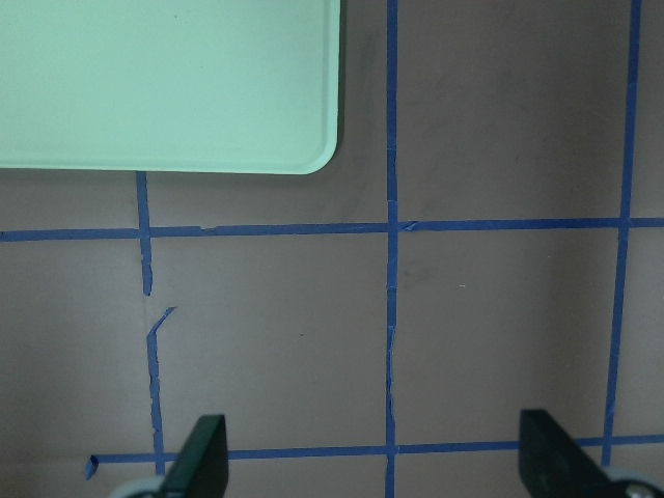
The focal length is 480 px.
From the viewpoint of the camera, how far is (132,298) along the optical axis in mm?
483

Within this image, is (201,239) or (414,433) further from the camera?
(414,433)

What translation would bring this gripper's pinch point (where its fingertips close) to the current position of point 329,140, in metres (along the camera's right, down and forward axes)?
(-0.016, -0.164, 0.304)

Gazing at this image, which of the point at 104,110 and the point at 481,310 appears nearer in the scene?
the point at 104,110

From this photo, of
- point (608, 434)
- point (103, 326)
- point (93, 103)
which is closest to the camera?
point (93, 103)

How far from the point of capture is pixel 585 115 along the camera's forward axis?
1.557ft

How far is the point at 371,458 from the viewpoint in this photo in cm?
51.8

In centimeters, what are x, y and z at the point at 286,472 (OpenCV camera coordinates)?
(-5.0, 23.8, 51.7)

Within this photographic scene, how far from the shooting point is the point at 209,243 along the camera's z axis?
1.568ft

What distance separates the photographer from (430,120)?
470mm

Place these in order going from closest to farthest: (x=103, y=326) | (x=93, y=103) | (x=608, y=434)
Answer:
(x=93, y=103), (x=103, y=326), (x=608, y=434)

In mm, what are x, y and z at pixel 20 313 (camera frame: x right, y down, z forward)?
(-313, 63, 480)

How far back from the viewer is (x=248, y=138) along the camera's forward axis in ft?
1.52

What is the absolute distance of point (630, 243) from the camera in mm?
495

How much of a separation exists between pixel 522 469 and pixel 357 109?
38.0 centimetres

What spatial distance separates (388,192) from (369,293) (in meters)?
0.10

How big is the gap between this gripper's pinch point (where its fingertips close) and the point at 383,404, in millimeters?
367

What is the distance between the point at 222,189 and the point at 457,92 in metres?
0.25

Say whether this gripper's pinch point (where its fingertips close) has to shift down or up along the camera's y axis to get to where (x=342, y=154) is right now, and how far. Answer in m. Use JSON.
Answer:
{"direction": "up", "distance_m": 0.152}

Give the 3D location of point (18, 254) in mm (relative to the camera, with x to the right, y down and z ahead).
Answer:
(-310, 4, 472)

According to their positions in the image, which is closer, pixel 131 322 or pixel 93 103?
pixel 93 103

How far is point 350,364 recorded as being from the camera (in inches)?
19.77

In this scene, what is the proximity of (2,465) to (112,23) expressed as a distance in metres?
0.46

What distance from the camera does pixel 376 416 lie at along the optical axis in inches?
20.13

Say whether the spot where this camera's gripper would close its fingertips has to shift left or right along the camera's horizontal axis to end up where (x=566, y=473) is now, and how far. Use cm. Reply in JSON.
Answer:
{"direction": "right", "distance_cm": 4.4}

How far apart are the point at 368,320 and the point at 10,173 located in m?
0.38

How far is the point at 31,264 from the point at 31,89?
16.7 centimetres
